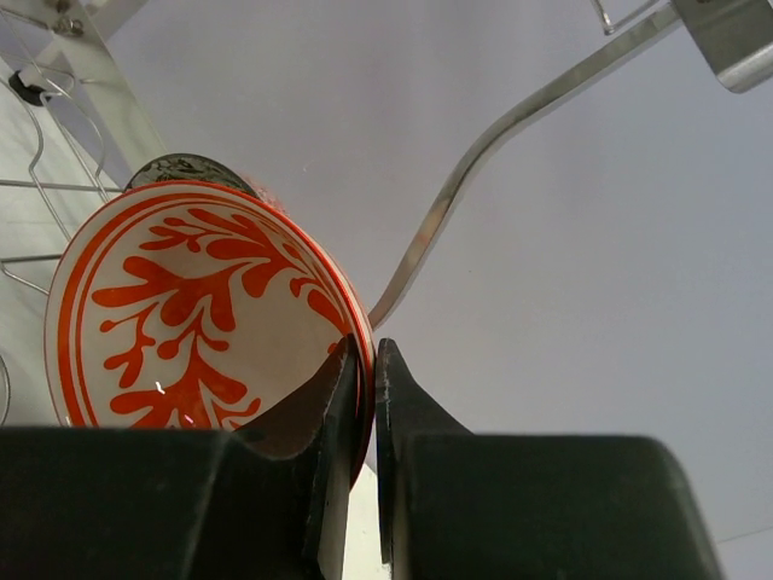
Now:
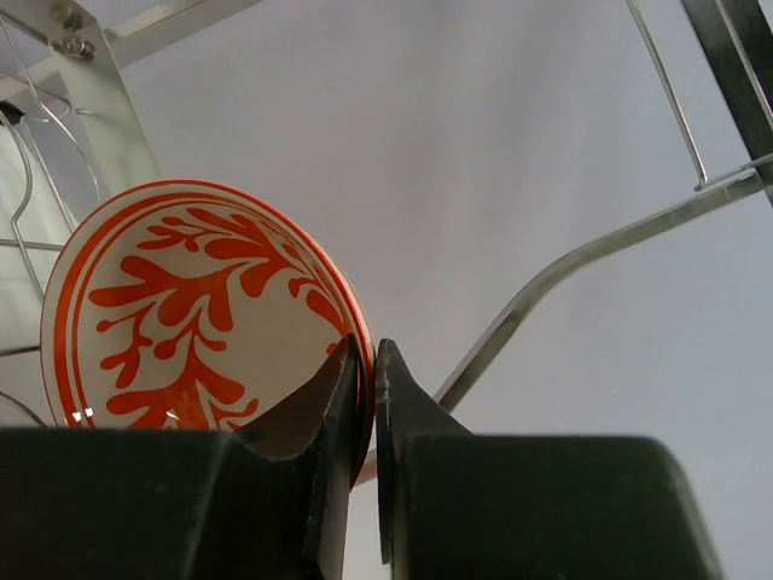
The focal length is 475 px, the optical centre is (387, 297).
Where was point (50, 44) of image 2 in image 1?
[50, 28]
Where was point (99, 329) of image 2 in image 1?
moved
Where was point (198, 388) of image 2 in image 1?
moved
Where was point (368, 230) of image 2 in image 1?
[348, 144]
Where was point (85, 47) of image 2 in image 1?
[74, 25]
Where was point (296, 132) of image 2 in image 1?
[266, 65]
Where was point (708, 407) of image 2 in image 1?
[726, 275]
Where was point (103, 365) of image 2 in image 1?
moved
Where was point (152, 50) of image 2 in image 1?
[129, 15]
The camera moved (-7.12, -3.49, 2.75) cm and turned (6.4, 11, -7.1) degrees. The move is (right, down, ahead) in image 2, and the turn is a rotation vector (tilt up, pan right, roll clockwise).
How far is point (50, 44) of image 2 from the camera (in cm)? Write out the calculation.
In image 1: (50, 28)
Lens distortion: small
Corrected for the turn = (50, 28) rotated by (-6.4, -11, 7.1) degrees = (-41, 9)
Parallax in x = -41 - 50 = -91 px
Pixels from centre = -41 - 387 = -428 px
Depth = (focal length · move right - pixels from centre · move ahead) / parallax = (475 · (-7.12) - (-428) · 2.75) / (-91) = (-3382 - (-1177)) / (-91) = -2205 / (-91) = 24.2 cm
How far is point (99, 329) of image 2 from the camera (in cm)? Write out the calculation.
In image 1: it moved, so can't triangulate
Depth by eye ≈ 15.9 cm
